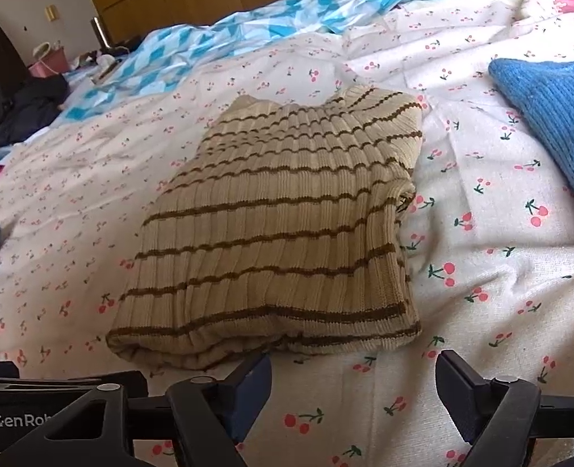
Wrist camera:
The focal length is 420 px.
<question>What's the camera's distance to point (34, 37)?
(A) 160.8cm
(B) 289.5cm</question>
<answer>(A) 160.8cm</answer>
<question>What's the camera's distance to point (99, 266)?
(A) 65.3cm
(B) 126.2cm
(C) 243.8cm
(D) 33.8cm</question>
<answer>(D) 33.8cm</answer>
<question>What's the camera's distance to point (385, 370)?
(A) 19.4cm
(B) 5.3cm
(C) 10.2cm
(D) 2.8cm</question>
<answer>(A) 19.4cm</answer>
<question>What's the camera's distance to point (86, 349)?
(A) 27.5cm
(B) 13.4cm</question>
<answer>(A) 27.5cm</answer>
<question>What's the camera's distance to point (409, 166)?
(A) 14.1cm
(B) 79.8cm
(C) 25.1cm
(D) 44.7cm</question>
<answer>(C) 25.1cm</answer>
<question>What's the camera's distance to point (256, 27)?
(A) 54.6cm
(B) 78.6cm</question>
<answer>(B) 78.6cm</answer>
